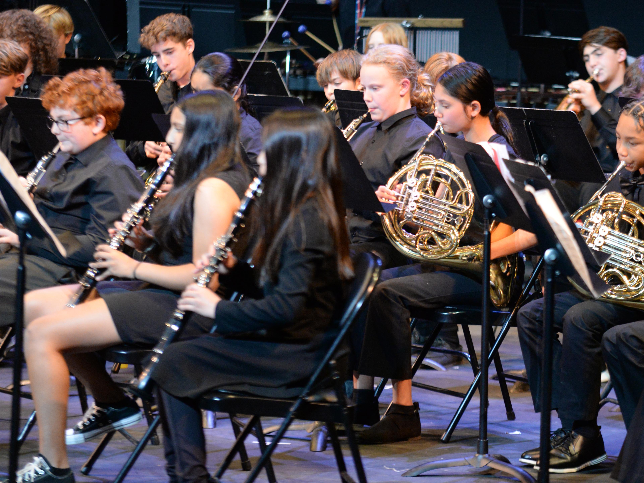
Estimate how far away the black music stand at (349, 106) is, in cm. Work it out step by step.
Edges: (344, 89), (344, 128)
True size ~ 16.7 cm
Size in pixels = 128 - 89 = 39 px
Focal length ~ 2180 px
Depth = focal length * true size / size in pixels = 2180 * 16.7 / 39 = 933.5 cm
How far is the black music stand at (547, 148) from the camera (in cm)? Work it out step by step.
Edges: (502, 108), (604, 180)
True size ~ 46.7 cm
Size in pixels = sqrt((604 - 502)**2 + (180 - 108)**2) = 125 px
Depth = focal length * true size / size in pixels = 2180 * 46.7 / 125 = 814.4 cm
